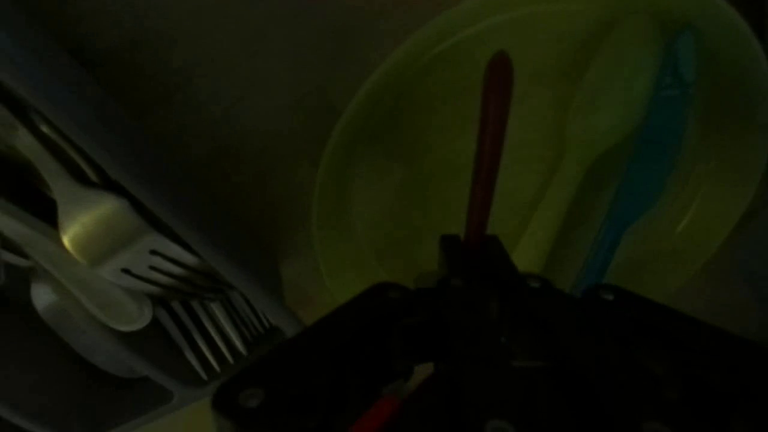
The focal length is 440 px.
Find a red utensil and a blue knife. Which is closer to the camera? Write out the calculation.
Red utensil: at (489, 138), depth ≈ 14.2 cm
Blue knife: at (654, 152), depth ≈ 17.7 cm
Compare the depths: 14.2 < 17.7
Answer: red utensil
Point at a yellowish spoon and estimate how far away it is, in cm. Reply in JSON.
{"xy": [612, 102], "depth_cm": 16.4}
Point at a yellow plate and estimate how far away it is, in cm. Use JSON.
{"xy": [372, 198], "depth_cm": 18.5}
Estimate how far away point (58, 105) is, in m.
0.111
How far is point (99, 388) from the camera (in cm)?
20.2
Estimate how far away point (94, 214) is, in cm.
13.0
